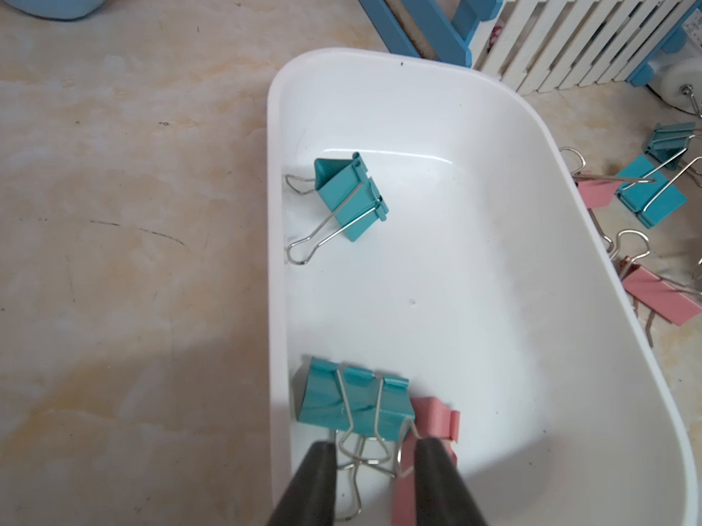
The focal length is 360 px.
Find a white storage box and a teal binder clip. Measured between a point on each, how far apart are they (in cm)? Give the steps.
White storage box: pixel (493, 301), depth ≈ 22.7 cm
Teal binder clip: pixel (347, 197), depth ≈ 19.2 cm
Offset in the image plane ≈ 10.6 cm
Depth offset = 22.7 - 19.2 = 3.5 cm
Distance = √(offset in the image plane² + depth offset²) = √(10.6² + 3.5²) = 11.2 cm
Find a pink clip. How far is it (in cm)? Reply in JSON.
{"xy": [434, 423], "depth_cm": 16.6}
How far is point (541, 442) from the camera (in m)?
0.194
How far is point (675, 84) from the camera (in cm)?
39.2
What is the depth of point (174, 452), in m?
0.155
